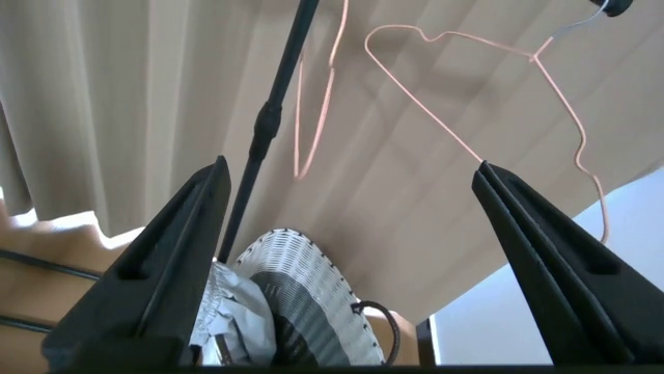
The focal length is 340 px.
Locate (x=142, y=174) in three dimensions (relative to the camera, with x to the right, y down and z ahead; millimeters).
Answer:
(-534, -33, 936)

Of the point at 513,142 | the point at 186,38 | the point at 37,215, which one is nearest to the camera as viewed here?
the point at 186,38

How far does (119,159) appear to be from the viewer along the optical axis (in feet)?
2.86

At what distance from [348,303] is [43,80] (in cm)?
85.3

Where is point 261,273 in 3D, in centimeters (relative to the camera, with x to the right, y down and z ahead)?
(-18.4, 23.0, 87.7)

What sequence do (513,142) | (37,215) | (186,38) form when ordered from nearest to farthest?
(186,38), (513,142), (37,215)

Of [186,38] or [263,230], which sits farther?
[263,230]

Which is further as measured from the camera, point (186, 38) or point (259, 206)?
point (259, 206)

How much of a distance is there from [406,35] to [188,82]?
43.4 cm

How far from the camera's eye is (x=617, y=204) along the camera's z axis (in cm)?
81.3

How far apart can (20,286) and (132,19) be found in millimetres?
797

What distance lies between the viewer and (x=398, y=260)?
107.0cm

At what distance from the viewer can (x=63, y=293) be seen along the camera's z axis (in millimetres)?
926

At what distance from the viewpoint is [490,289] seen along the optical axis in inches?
41.86

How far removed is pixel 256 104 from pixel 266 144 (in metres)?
0.30

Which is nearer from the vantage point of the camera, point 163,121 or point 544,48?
point 544,48

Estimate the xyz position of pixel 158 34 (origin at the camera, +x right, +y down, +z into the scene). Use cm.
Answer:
(-34.4, -29.9, 65.7)

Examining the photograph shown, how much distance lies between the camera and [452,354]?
1.11m

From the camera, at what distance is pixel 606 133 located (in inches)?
28.26

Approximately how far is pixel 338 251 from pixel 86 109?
2.468 ft

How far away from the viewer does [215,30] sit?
62.4 centimetres

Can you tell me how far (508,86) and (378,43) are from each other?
277mm

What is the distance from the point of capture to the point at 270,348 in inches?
26.45
